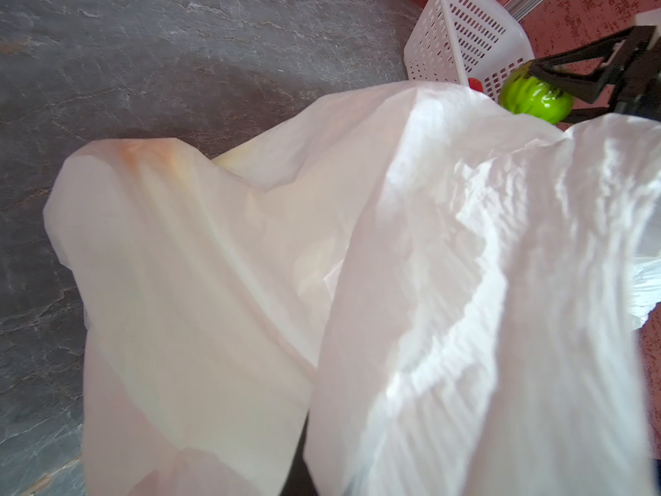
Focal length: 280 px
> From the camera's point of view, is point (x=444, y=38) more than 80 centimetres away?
No.
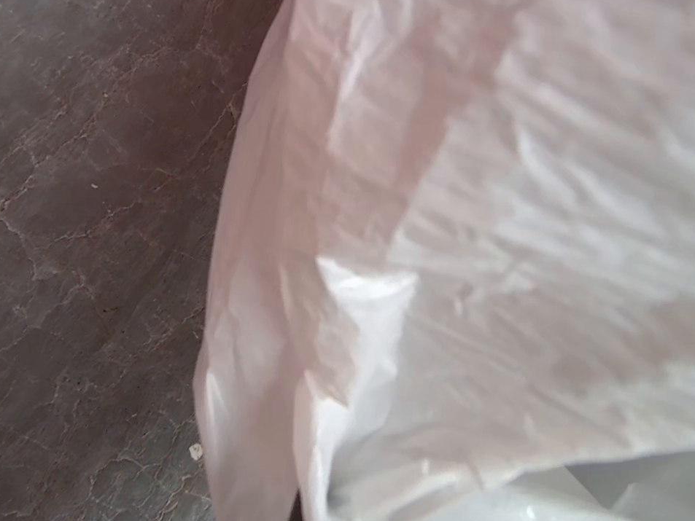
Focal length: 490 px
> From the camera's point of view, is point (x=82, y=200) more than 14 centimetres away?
Yes.
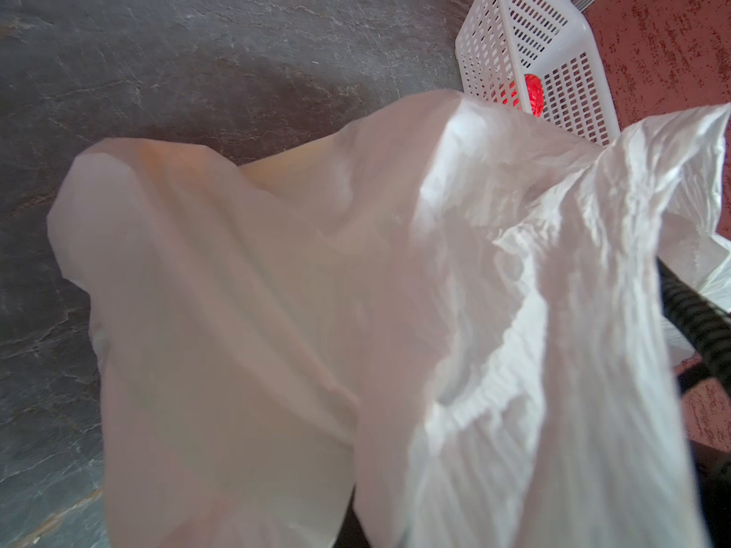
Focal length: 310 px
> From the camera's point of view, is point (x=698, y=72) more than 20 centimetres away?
Yes.
